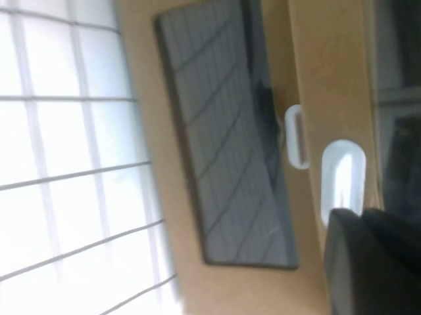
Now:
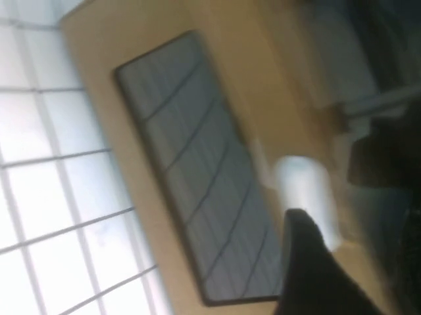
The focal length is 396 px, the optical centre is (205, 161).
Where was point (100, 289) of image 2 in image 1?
[110, 235]
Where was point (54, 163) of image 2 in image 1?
[80, 104]
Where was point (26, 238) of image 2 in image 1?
[48, 175]
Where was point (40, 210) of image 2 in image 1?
[63, 150]
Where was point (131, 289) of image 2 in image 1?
[137, 239]
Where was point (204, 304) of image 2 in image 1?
[204, 263]
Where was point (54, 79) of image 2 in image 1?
[91, 15]
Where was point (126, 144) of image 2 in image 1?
[154, 97]
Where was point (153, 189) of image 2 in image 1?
[174, 147]
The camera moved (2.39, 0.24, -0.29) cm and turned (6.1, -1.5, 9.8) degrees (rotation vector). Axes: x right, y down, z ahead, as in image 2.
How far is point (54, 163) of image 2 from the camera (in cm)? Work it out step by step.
Same point in image 1: (80, 104)
Lens distortion: small
Without the rotation = (80, 104) rotated by (-6.1, 1.5, -9.8) degrees = (88, 167)
Parallax in x = 88 − 54 = 34 px
Pixels from centre = 88 − 205 = -117 px
Depth = (focal length × move right − pixels from centre × move ahead) / parallax = (396 × 2.39 − (-117) × (-0.29)) / 34 = (946.44 − 33.93) / 34 = 912.51 / 34 = 26.8 cm
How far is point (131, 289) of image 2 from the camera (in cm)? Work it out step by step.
Same point in image 1: (137, 239)
Lens distortion: small
Without the rotation = (137, 239) rotated by (-6.1, 1.5, -9.8) degrees = (164, 293)
Parallax in x = 164 − 131 = 33 px
Pixels from centre = 164 − 205 = -41 px
Depth = (focal length × move right − pixels from centre × move ahead) / parallax = (396 × 2.39 − (-41) × (-0.29)) / 33 = (946.44 − 11.89) / 33 = 934.55 / 33 = 28.3 cm
